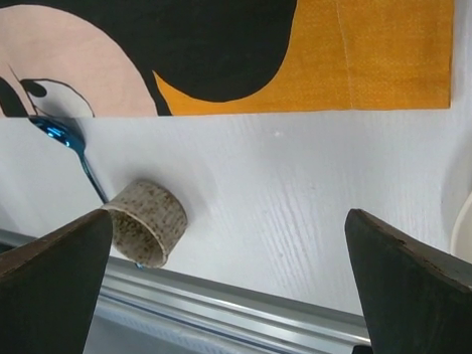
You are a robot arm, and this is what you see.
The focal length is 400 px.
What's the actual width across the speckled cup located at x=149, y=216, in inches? 2.5 inches.
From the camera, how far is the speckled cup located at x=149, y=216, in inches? 12.2 inches.
